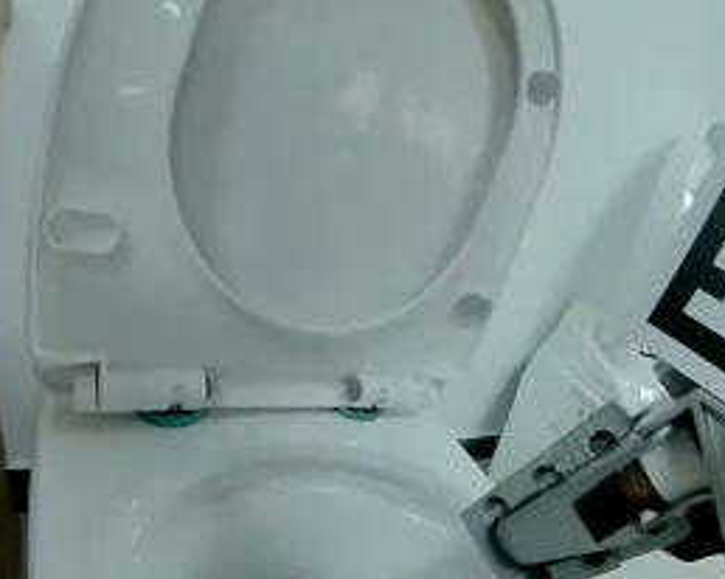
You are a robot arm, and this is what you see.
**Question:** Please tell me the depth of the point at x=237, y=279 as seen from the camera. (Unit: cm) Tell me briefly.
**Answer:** The depth of the point at x=237, y=279 is 29.3 cm.

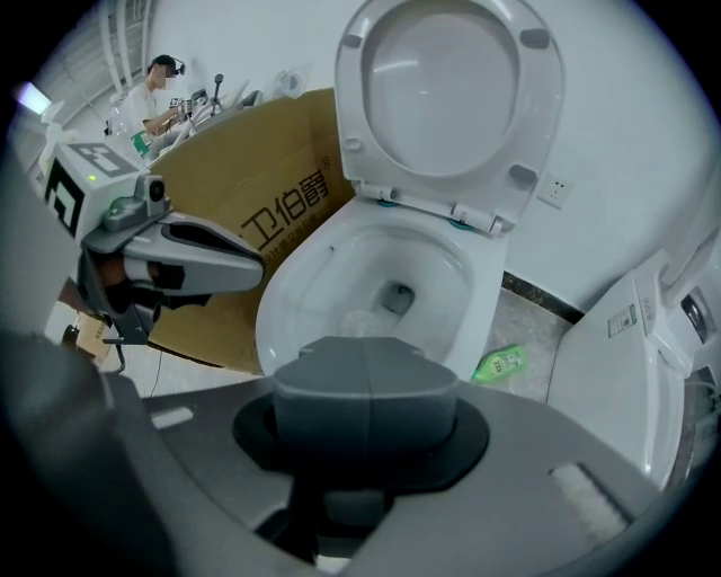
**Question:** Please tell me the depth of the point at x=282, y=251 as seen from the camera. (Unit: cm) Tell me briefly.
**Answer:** The depth of the point at x=282, y=251 is 40.6 cm.

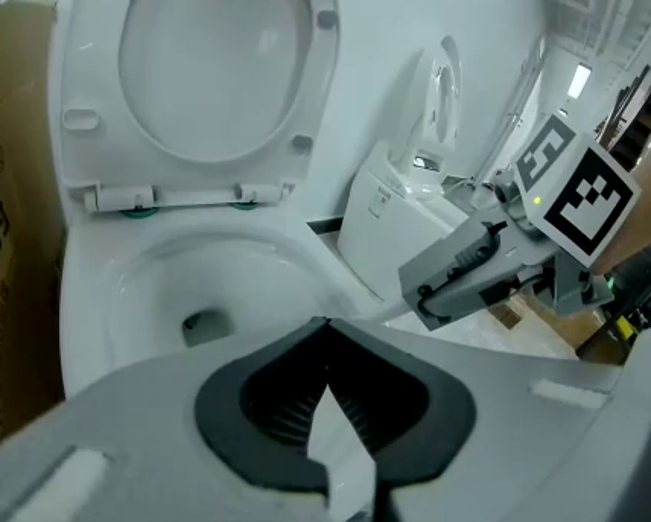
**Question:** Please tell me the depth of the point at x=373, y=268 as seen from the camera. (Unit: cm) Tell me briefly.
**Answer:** The depth of the point at x=373, y=268 is 92.6 cm.

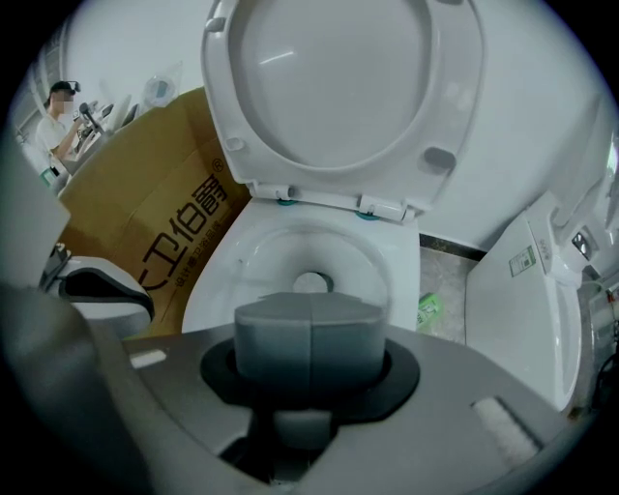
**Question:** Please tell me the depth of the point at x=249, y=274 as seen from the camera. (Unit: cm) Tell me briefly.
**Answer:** The depth of the point at x=249, y=274 is 30.6 cm.

